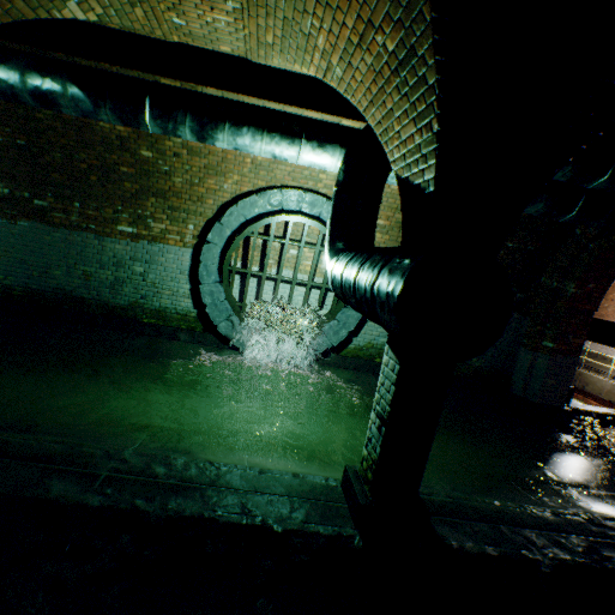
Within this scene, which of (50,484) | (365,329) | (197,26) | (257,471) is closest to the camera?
(50,484)

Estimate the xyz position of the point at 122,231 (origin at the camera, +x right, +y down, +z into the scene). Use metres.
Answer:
(-3.66, -1.48, 7.40)

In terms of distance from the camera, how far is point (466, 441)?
22.8 feet

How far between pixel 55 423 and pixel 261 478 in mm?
2683

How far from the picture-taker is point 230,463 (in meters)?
4.09

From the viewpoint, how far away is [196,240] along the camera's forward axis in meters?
7.59

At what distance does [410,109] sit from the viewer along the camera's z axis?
2.93 metres

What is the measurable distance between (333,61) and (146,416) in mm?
4909

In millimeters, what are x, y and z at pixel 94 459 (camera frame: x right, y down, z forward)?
(-1959, 1396, 3370)

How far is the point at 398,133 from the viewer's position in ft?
10.7

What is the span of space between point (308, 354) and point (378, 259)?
536 cm

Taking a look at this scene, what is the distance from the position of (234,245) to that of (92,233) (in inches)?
113

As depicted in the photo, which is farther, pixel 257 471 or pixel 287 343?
pixel 287 343

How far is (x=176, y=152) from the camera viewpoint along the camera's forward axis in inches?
270

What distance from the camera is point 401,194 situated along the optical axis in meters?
3.51

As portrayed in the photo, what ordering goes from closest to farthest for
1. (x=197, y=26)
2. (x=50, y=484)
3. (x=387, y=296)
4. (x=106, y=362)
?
(x=387, y=296)
(x=50, y=484)
(x=197, y=26)
(x=106, y=362)

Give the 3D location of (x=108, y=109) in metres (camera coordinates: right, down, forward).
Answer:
(-2.53, -2.50, 4.77)

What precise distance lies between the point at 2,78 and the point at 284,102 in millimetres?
3546

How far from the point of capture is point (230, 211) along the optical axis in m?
7.24

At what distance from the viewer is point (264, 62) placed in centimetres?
466

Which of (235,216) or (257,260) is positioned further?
(257,260)

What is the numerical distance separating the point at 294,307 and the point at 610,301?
1755cm
